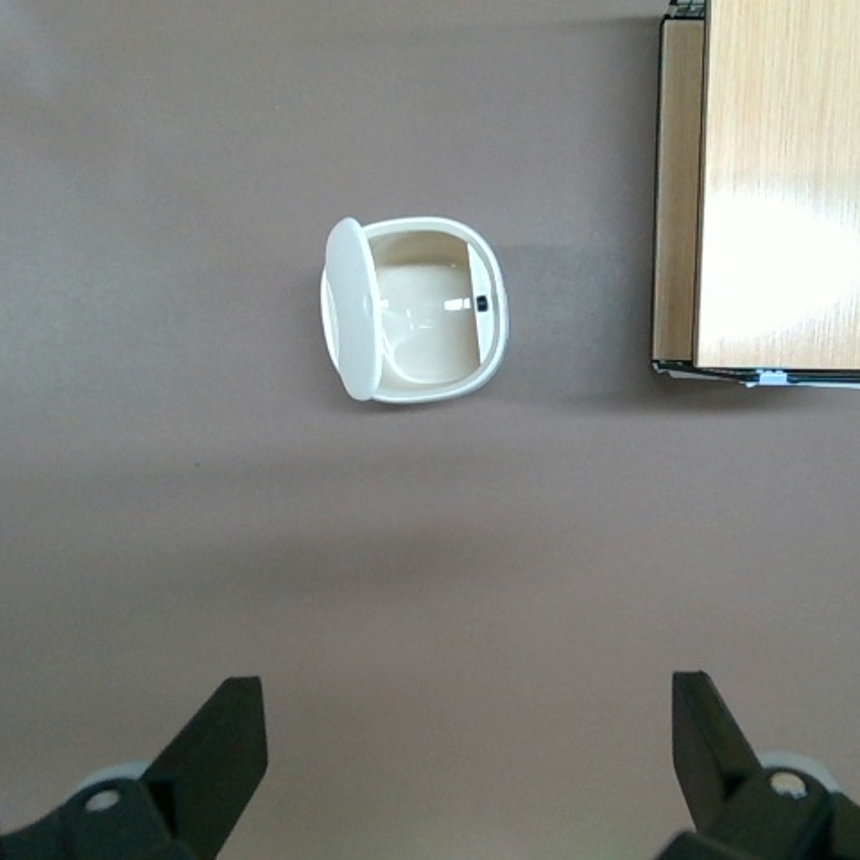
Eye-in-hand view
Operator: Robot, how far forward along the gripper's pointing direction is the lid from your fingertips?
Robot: about 0.317 m
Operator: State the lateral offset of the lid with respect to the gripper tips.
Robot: 0.097 m to the left
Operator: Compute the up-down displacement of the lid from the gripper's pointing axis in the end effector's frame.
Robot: 0.061 m up
